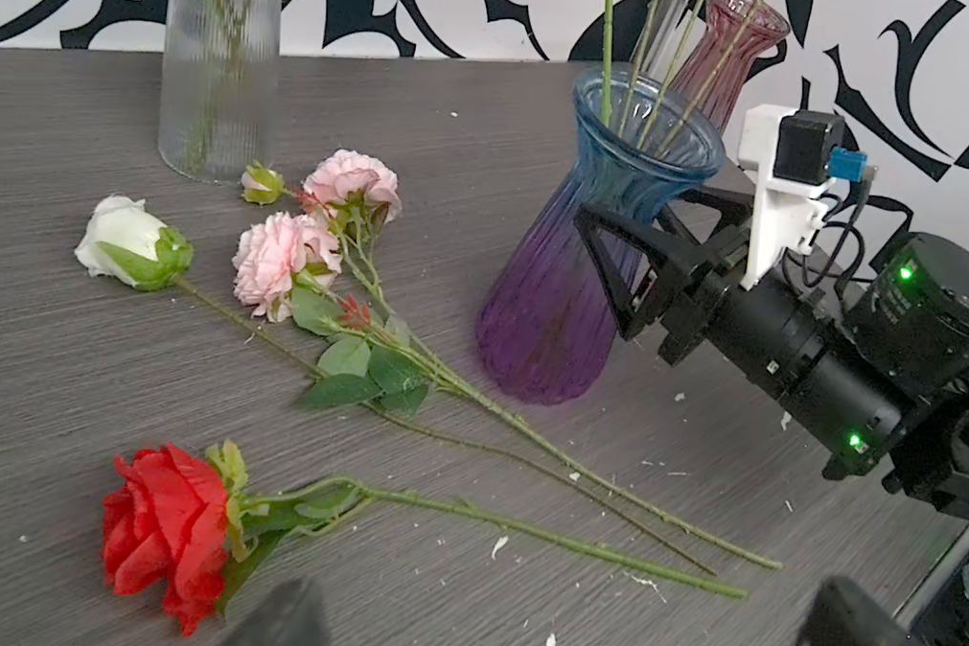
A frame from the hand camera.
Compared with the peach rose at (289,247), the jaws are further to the right in the image.
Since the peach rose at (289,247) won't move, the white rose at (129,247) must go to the right in the image to meet it.
